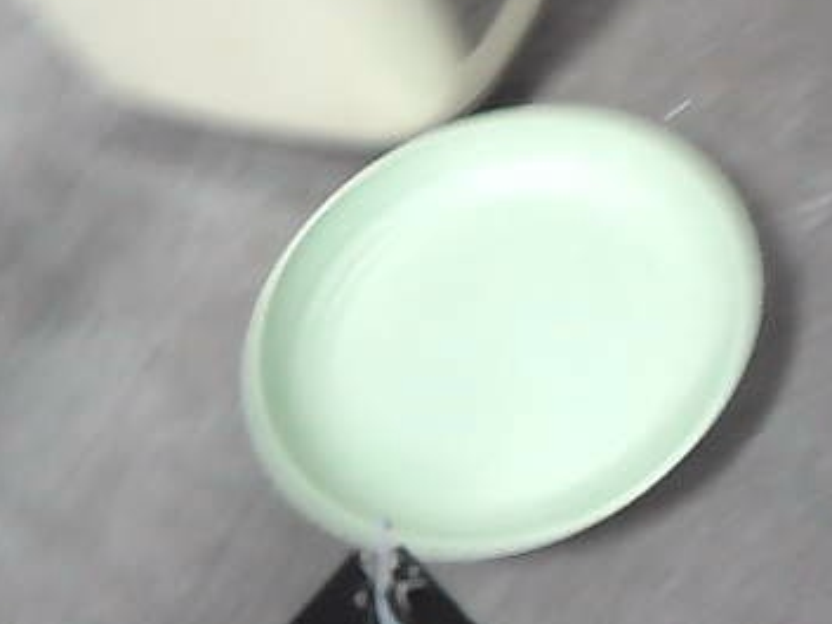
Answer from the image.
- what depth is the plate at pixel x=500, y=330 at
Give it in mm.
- 421 millimetres, roughly.
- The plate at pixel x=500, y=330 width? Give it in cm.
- My estimate is 19.9 centimetres.
